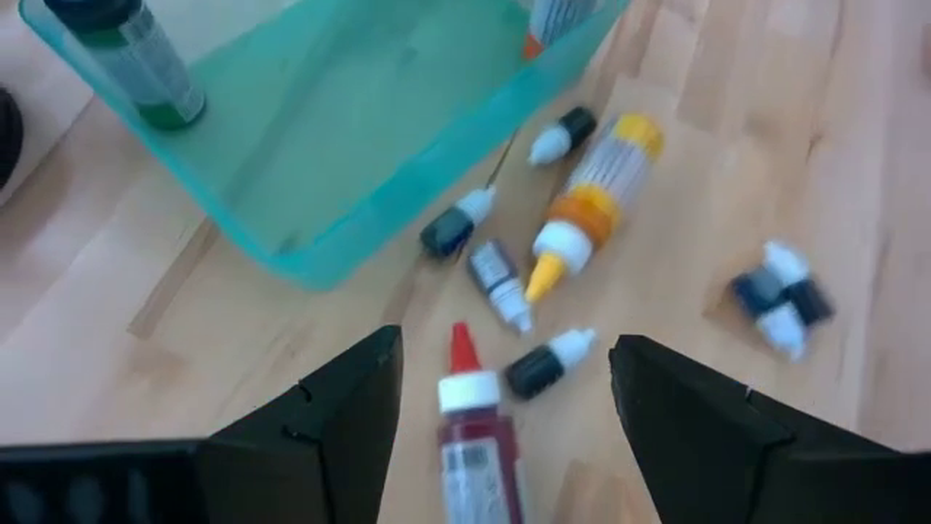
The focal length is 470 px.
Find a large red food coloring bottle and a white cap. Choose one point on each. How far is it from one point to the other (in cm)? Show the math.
Large red food coloring bottle: at (483, 472), depth ≈ 18.4 cm
White cap: at (563, 240), depth ≈ 22.8 cm
Gap in the image plane ≈ 10.1 cm
Depth gap = 22.8 - 18.4 = 4.4 cm
Total distance = √(gap in the image plane² + depth gap²) = √(10.1² + 4.4²) = 11.0 cm
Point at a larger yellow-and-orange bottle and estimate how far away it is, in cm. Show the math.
Pixel: (589, 208)
Opposite edges: (563, 192), (616, 228)
Size in the image = √((616 - 563)² + (228 - 192)²) = 64 px
True size ≈ 3.2 cm
Distance = focal length · true size / size in the image = 470 · 3.2 / 64 = 23.5 cm
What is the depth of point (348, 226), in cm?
19.8
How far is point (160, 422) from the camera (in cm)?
21.1
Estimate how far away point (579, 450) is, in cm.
22.2
